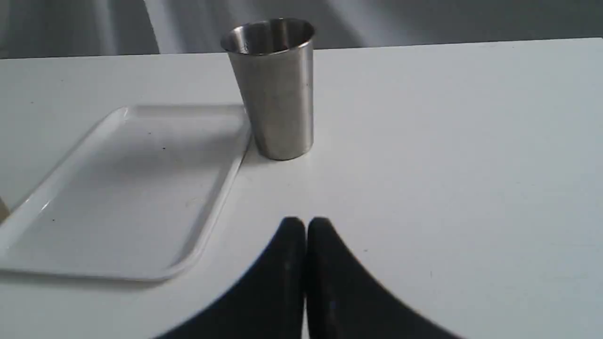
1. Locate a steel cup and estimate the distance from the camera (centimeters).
(x=276, y=89), 38 cm
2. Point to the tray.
(x=127, y=188)
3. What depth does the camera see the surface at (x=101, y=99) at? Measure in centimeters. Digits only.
59
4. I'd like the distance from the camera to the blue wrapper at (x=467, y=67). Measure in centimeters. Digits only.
no blue wrapper visible
